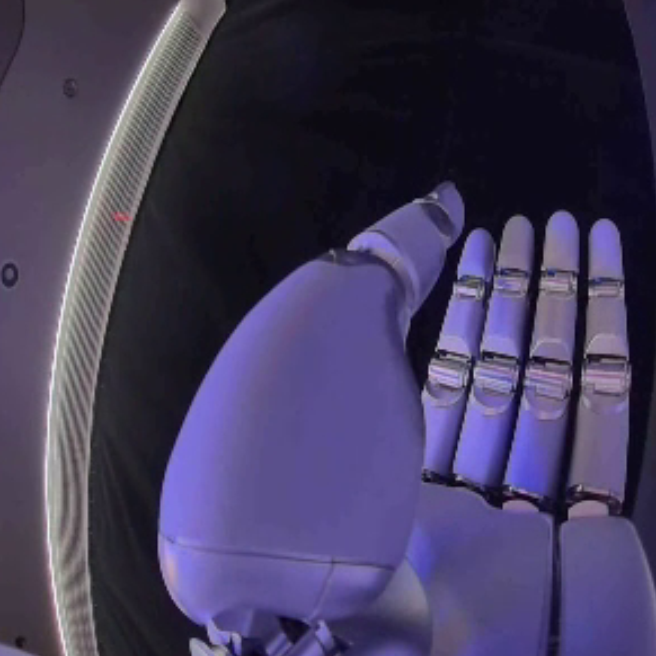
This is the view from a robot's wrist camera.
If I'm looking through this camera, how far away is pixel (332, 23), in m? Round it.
About 0.82 m.
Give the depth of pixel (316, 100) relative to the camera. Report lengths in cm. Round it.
About 80 cm.
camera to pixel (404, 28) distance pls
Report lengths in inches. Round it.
About 27 in.
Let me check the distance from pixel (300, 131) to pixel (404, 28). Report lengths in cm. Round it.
About 39 cm.
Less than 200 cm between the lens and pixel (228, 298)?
Yes.
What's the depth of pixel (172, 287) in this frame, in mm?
About 1018 mm.
